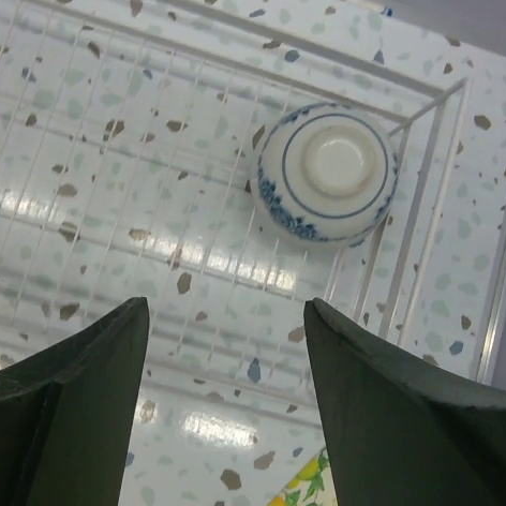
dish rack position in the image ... 91,183
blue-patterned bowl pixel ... 326,173
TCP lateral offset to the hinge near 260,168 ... Not visible
